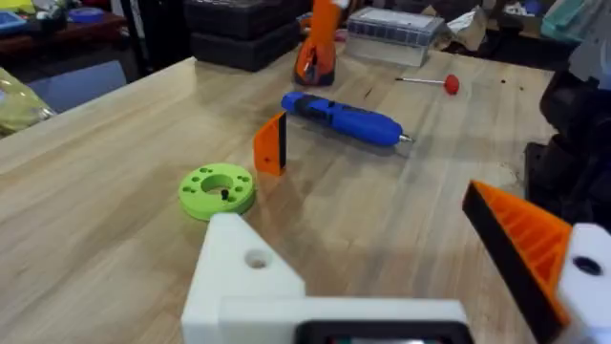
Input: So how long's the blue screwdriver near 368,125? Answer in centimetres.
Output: My estimate is 21.6 centimetres.
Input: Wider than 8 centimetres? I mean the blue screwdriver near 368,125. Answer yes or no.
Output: No.
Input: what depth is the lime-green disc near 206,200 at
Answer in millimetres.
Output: That's 392 millimetres.
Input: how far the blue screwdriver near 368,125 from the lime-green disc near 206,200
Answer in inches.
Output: 10.0 inches or so.
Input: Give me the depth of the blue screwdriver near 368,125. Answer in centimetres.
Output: Maybe 50.8 centimetres.
